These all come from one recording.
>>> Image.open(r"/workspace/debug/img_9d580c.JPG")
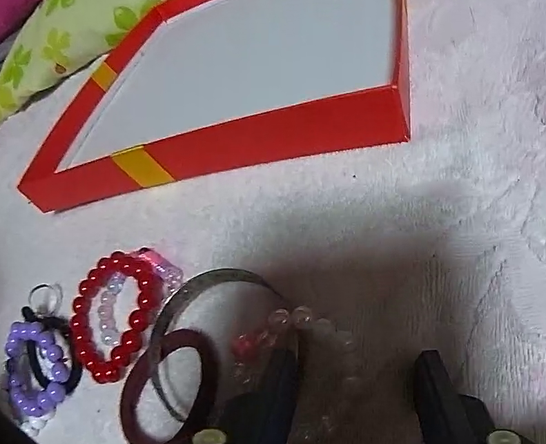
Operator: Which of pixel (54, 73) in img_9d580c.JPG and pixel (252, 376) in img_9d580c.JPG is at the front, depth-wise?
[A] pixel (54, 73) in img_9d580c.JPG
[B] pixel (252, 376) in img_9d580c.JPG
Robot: B
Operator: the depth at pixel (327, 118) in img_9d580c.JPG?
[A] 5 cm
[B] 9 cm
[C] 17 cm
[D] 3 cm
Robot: C
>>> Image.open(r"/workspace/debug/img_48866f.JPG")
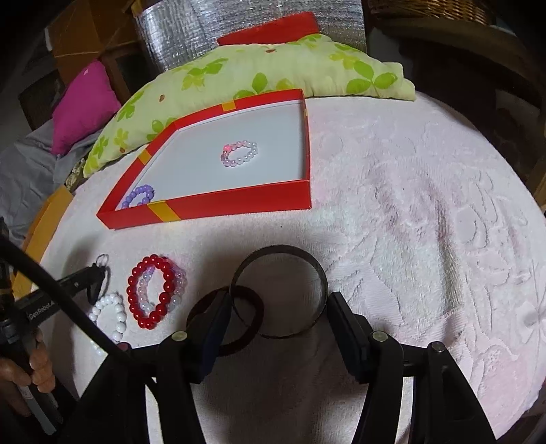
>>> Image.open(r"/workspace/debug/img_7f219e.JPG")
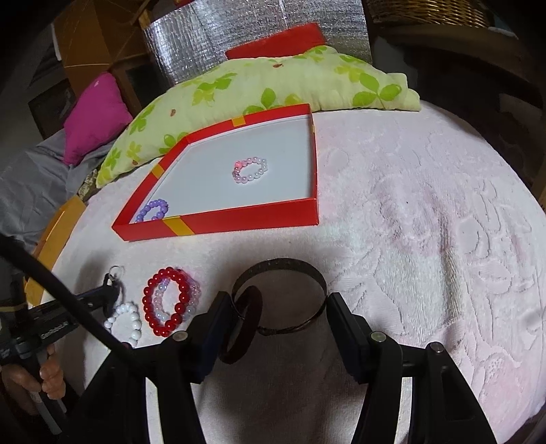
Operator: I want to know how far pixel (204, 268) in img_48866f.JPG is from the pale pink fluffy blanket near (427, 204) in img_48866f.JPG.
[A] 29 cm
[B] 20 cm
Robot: B
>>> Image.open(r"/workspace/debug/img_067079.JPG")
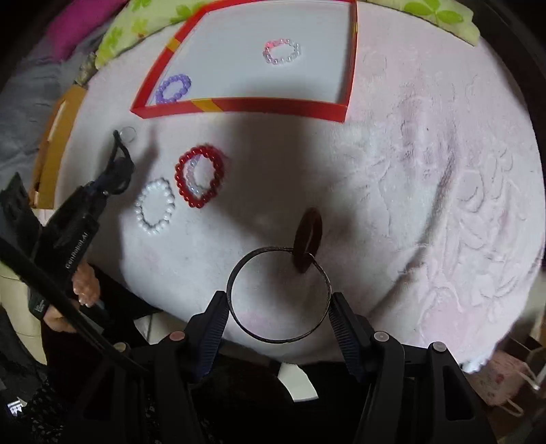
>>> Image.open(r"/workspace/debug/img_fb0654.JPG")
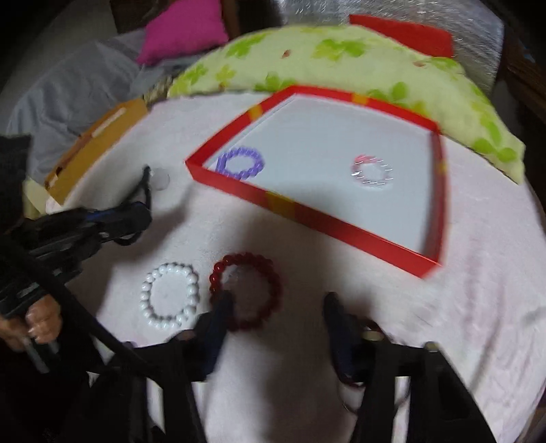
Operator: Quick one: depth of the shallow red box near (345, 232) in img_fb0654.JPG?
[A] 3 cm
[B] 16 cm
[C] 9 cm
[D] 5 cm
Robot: B
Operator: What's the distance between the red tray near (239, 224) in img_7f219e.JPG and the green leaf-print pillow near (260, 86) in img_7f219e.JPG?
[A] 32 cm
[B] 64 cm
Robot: A
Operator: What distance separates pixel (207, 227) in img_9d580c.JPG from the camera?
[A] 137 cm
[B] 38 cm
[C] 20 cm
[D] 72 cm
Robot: C
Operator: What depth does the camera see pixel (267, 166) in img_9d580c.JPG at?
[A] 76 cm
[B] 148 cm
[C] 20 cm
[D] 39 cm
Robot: C
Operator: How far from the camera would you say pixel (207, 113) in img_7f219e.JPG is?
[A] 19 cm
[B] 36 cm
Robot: B
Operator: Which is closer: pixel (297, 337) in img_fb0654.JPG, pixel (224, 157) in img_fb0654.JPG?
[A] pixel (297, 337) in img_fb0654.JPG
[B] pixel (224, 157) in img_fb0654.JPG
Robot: A
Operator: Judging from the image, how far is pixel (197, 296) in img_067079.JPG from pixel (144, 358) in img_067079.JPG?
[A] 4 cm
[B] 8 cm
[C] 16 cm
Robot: C
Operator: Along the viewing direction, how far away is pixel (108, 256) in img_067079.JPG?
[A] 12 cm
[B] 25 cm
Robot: B
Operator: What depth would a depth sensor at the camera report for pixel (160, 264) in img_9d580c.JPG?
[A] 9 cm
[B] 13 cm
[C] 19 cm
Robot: C
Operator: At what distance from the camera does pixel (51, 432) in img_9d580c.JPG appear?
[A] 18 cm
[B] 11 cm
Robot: A
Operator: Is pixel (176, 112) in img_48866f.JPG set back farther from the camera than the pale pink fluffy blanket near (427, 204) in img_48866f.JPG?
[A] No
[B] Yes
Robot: B
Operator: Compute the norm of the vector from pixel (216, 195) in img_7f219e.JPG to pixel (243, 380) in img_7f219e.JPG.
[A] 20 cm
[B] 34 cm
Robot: A
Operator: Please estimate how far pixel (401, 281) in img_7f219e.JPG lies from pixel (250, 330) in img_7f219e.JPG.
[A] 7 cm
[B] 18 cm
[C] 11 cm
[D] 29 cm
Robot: C
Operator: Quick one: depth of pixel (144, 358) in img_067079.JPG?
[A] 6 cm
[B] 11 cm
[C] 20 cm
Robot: A
